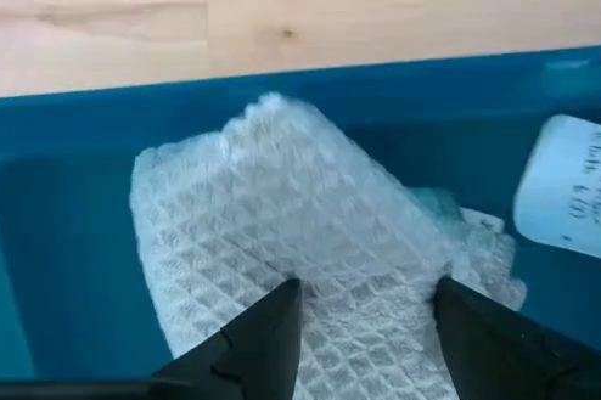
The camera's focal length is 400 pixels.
How far off are the gripper fingertips from the cloth @ <268, 204>? -> Approx. 0.036 meters.
Tool tip moves 0.07 meters along its heading. Still short of the small white tag @ <584, 153> afterwards? (Y/N) -> N.
how much up/down does the arm need to go, in the gripper frame, to face the small white tag @ <584, 153> straight on -> Up 0.032 meters.
How far should you strafe to line up with the small white tag @ <584, 153>? -> Right 0.075 meters.
